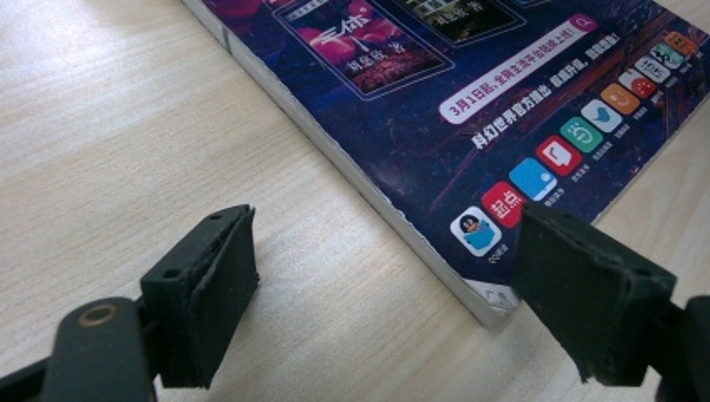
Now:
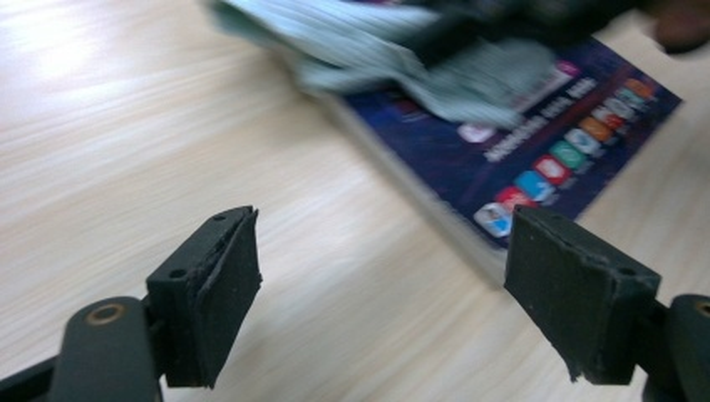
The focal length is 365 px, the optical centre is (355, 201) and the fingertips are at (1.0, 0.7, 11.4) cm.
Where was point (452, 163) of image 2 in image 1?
[427, 153]
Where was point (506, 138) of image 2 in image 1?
[503, 116]
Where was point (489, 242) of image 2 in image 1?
[468, 261]
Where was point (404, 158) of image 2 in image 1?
[350, 151]
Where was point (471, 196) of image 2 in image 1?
[449, 197]
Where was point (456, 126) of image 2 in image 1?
[436, 102]
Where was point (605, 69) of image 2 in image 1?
[635, 21]
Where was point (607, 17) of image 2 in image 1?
out of view
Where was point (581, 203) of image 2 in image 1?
[598, 199]
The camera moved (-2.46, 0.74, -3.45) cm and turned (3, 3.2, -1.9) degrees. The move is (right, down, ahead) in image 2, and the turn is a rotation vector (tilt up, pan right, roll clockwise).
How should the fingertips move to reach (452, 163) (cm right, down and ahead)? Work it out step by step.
Match in image 1: (427, 153)
Lens distortion: small
Without the rotation = (427, 153) rotated by (-3, -3.2, 1.9) degrees = (407, 175)
Parallax in x = 407 - 452 = -45 px
Pixels from centre = 407 - 355 = 52 px
Depth = (focal length × move right - pixels from centre × move ahead) / parallax = (365 × (-2.46) - 52 × (-3.45)) / (-45) = (-897.9 - (-179.4)) / (-45) = -718.5 / (-45) = 16.0 cm
Right of the camera = (x - centre x) × depth / focal length = (452 - 355) × 16.0 / 365 = 4.3 cm
Down from the camera = (y - centre y) × depth / focal length = (163 - 201) × 16.0 / 365 = -1.7 cm
Offset = (right, down, depth) - fingertips = (4.3, -1.7, 16.0) - (1.0, 0.7, 11.4) = (3.3, -2.4, 4.6) cm
Would closing now pinch that exact spot? no
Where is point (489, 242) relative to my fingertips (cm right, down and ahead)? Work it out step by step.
Match in image 1: (468, 261)
Lens distortion: small
Without the rotation = (468, 261) rotated by (-3, -3.2, 1.9) degrees = (445, 283)
Parallax in x = 445 - 489 = -44 px
Pixels from centre = 445 - 355 = 90 px
Depth = (focal length × move right - pixels from centre × move ahead) / parallax = (365 × (-2.46) - 90 × (-3.45)) / (-44) = (-897.9 - (-310.5)) / (-44) = -587.4 / (-44) = 13.3 cm
Right of the camera = (x - centre x) × depth / focal length = (489 - 355) × 13.3 / 365 = 4.9 cm
Down from the camera = (y - centre y) × depth / focal length = (242 - 201) × 13.3 / 365 = 1.5 cm
Offset = (right, down, depth) - fingertips = (4.9, 1.5, 13.3) - (1.0, 0.7, 11.4) = (3.9, 0.8, 1.9) cm
Would closing now pinch that exact spot? no
